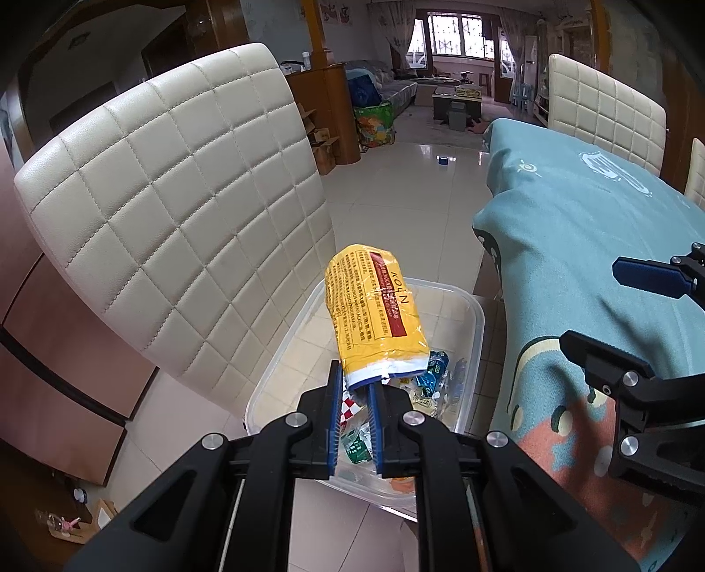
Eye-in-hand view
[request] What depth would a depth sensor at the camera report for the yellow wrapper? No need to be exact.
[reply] about 12 centimeters
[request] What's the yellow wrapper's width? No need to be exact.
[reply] about 4 centimeters
